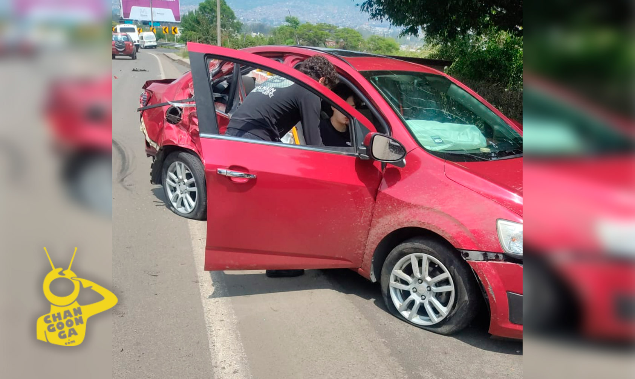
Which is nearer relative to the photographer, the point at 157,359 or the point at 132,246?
the point at 157,359

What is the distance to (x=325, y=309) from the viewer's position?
3.81m

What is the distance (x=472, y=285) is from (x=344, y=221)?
937mm

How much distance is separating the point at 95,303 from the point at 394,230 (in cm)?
248

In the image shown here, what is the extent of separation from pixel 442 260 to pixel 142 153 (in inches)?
244

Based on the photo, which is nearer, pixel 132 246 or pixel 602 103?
pixel 602 103

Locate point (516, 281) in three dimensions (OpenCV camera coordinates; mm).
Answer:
(1134, 525, 2998)

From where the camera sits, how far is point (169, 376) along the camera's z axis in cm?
294

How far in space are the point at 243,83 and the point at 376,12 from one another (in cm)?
697

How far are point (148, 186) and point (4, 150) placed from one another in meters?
5.90

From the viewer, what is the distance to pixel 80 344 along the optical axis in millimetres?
1260

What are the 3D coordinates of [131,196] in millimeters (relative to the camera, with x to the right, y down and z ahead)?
(-2238, 82, 6336)

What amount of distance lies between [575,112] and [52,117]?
95cm

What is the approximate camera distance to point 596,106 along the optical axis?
78cm

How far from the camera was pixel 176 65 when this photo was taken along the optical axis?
29844 millimetres

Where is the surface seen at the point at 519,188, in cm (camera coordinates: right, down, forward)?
(117, 0, 306)

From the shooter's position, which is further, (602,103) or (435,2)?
(435,2)

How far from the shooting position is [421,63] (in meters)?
5.48

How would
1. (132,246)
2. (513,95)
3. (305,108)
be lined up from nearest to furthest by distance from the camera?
(305,108), (132,246), (513,95)

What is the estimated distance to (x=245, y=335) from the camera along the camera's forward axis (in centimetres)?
343

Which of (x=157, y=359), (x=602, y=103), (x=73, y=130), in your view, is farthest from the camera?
(x=157, y=359)

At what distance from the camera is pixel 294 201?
356cm

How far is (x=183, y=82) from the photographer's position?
236 inches
